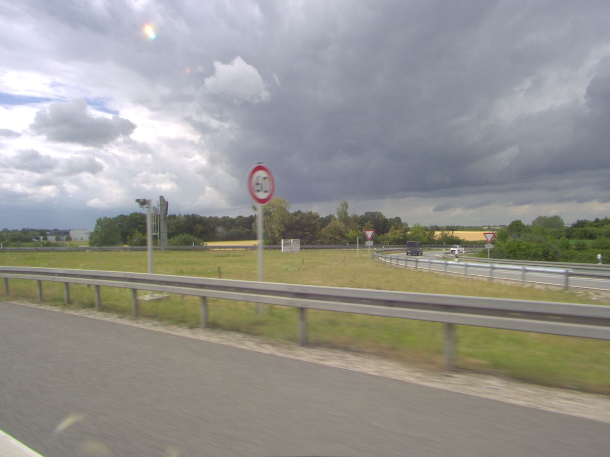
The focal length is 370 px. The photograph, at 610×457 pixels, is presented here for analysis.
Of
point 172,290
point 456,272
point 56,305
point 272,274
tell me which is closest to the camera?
point 172,290

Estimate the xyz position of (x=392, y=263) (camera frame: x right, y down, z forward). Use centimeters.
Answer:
(771, 300, 3283)

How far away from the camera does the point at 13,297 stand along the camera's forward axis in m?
9.81

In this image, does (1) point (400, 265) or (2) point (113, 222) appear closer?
(1) point (400, 265)

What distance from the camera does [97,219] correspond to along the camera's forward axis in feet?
212

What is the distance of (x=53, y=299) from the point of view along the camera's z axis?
9485mm

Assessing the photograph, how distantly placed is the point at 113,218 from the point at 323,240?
39993 mm

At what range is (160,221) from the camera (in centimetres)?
5210

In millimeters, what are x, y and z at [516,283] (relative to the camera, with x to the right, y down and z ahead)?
(9450, 2356, 16641)

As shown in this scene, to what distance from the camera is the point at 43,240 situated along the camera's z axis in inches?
2481

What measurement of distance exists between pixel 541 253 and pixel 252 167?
73840 mm

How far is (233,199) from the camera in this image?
6.98 meters

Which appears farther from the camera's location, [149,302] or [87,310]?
[149,302]

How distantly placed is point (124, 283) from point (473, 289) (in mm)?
12501

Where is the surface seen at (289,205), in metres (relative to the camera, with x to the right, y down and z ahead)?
(-3.11, -4.47, 74.52)

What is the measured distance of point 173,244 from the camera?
6294cm

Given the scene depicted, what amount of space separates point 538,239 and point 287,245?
168 feet

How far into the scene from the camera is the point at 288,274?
66.3ft

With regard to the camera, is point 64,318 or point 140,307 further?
point 140,307

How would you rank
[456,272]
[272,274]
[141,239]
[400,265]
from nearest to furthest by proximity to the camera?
[272,274]
[456,272]
[400,265]
[141,239]

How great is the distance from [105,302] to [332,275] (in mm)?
12621

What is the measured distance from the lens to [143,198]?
9893 mm

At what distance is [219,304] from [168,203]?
51139 mm
